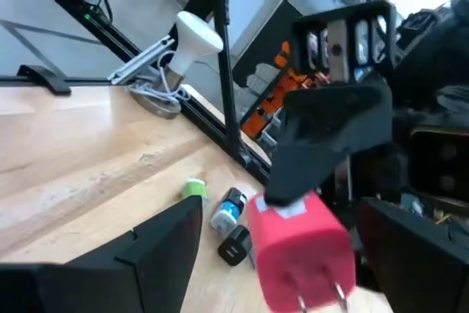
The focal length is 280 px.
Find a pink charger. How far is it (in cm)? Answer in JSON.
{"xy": [300, 237], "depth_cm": 9.5}
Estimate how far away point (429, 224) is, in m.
0.08
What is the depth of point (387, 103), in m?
0.14
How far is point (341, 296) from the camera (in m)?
0.10
